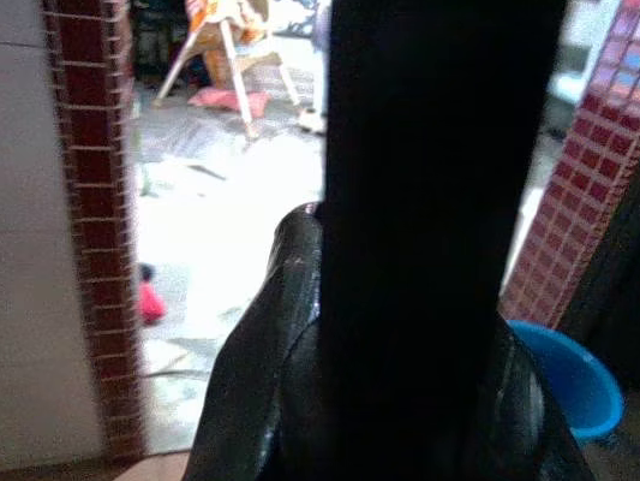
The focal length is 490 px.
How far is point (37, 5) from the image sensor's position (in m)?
0.512

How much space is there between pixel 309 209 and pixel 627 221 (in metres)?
1.041

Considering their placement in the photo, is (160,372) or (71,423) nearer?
(71,423)

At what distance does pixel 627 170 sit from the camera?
2.955 ft

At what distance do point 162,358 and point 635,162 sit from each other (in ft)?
3.466

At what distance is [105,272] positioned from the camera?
697 mm

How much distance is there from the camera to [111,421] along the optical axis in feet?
2.836

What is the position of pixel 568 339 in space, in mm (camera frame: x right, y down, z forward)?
(509, 203, 1003)

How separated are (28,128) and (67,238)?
15.6 centimetres

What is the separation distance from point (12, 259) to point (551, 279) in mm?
1028

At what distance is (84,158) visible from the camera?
23.78 inches

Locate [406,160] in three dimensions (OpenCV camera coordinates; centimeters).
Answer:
(0.9, -0.9, 5.3)

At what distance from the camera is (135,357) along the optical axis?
80.0 centimetres

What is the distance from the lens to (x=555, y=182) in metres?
1.071

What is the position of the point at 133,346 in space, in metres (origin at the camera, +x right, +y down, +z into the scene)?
(-0.296, 0.168, 0.786)

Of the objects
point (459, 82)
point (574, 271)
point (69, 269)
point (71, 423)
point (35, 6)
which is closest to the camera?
point (459, 82)

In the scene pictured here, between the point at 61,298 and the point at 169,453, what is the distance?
0.408 metres

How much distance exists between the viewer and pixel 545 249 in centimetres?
110.4

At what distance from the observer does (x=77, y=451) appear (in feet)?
2.938

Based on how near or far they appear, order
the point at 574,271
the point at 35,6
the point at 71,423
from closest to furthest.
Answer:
the point at 35,6 < the point at 71,423 < the point at 574,271

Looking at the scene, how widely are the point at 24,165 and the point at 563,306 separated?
102.7 cm

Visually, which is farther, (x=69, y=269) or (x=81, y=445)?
(x=81, y=445)

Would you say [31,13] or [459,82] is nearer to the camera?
[459,82]
